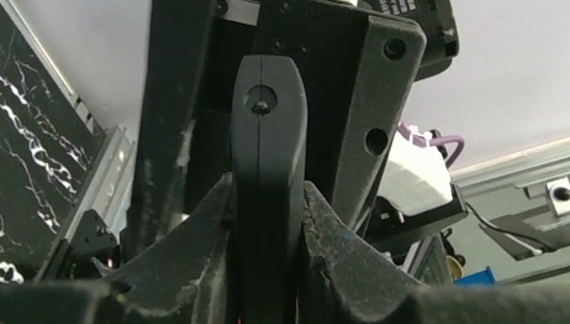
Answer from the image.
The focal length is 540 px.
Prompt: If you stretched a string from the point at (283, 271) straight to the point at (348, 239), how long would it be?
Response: Approx. 0.5 in

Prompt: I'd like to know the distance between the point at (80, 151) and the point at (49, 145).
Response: Approx. 2.7 in

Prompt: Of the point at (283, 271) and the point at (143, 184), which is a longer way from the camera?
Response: The point at (143, 184)

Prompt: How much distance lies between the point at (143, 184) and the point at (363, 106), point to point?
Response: Approx. 3.1 in

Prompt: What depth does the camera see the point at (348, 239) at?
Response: Approx. 3.8 in

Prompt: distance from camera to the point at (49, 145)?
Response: Approx. 26.4 in

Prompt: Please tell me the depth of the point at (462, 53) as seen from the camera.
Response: Approx. 30.6 in

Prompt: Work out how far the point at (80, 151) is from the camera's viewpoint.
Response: Approx. 29.0 in

